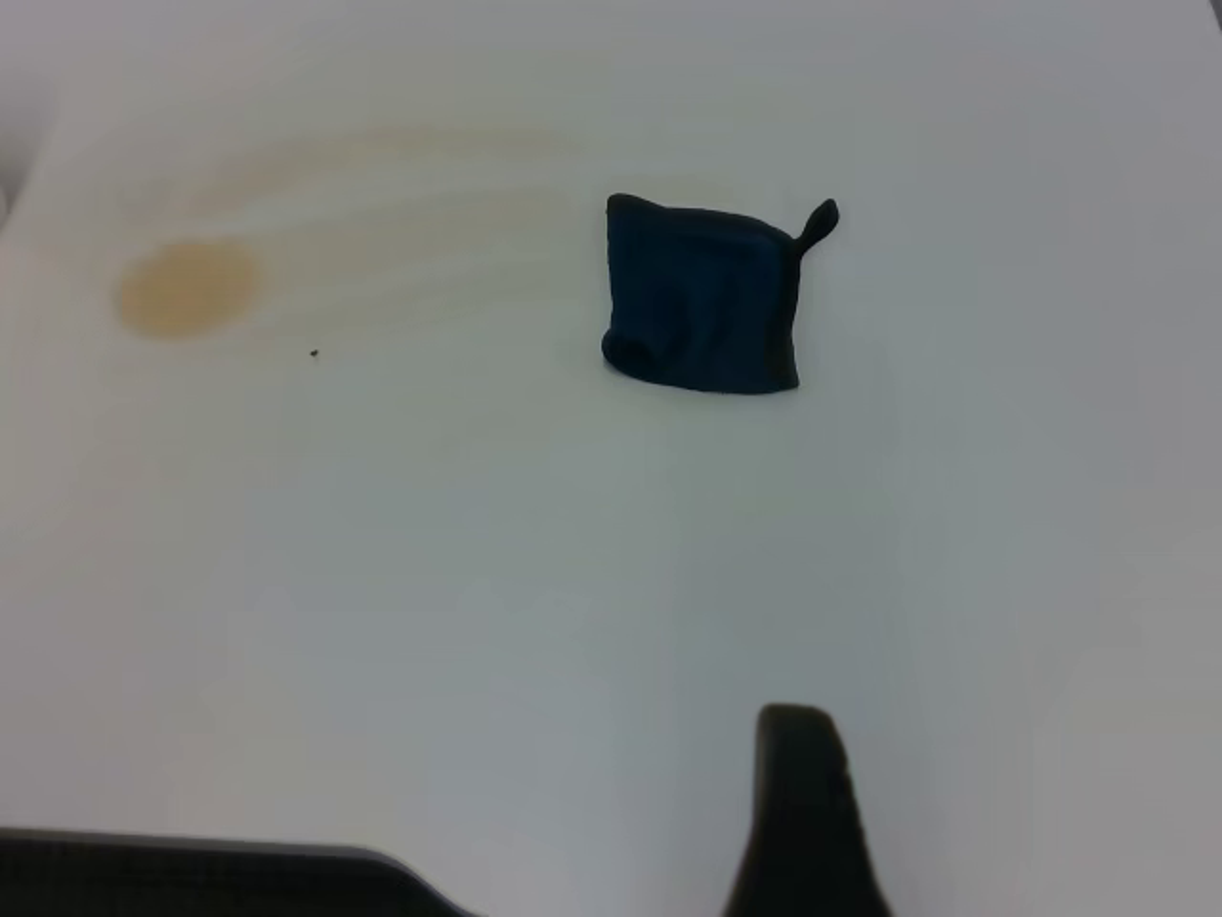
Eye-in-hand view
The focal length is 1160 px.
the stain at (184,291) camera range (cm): 62
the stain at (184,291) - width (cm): 7
